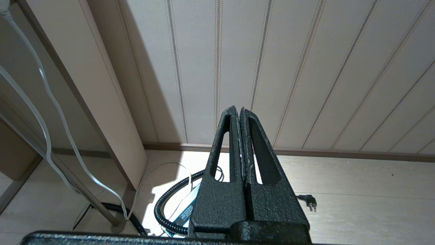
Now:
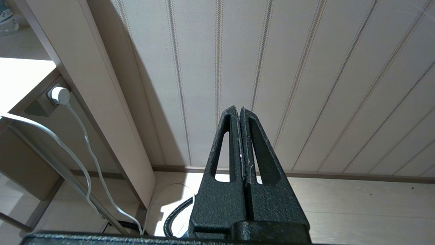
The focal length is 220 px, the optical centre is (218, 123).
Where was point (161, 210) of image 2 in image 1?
[152, 191]
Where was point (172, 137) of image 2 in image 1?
[164, 104]
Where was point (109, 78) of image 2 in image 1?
[82, 11]
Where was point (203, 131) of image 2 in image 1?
[201, 95]
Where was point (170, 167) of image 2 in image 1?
[163, 144]
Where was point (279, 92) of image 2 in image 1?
[293, 39]
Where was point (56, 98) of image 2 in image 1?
out of view
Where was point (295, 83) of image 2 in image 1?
[313, 26]
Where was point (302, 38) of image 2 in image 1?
out of view
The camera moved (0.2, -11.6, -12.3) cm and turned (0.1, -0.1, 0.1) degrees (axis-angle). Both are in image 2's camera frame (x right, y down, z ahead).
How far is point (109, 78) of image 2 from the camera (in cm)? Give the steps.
In image 1: (82, 11)
Lens distortion: small
Without the rotation = (82, 11) rotated by (-0.1, 0.1, -0.1) degrees = (82, 12)
Shift in y = 12 - 78 = -66 px
Pixels from centre = 12 - 123 = -111 px
Depth = (focal length × move down - pixels from centre × move ahead) / shift = (220 × (-11.6) - (-111) × (-12.3)) / (-66) = (-2552 - 1365.3) / (-66) = -3917.3 / (-66) = 59.4 cm
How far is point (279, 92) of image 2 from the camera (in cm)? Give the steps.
In image 1: (293, 39)
Lens distortion: small
Without the rotation = (293, 39) rotated by (-0.1, 0.1, -0.1) degrees = (293, 39)
Shift in y = 39 - 92 = -53 px
Pixels from centre = 39 - 123 = -84 px
Depth = (focal length × move down - pixels from centre × move ahead) / shift = (220 × (-11.6) - (-84) × (-12.3)) / (-53) = (-2552 - 1033.2) / (-53) = -3585.2 / (-53) = 67.6 cm
